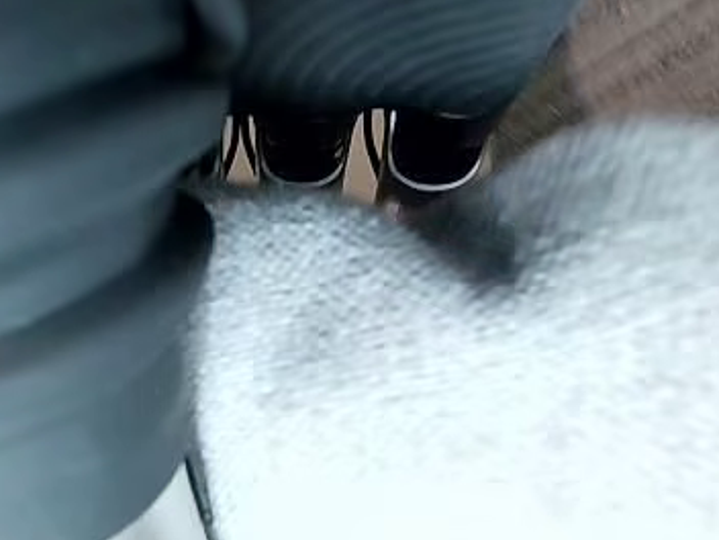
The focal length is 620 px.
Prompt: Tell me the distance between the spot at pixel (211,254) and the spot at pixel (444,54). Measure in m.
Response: 0.034

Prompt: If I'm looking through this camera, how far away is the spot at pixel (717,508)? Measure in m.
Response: 0.072

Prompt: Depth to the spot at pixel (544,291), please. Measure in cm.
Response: 7.8

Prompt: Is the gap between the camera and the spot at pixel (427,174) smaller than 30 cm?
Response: Yes.

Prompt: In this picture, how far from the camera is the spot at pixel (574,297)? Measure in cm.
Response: 7.7

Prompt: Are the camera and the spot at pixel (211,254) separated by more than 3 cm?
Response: Yes.

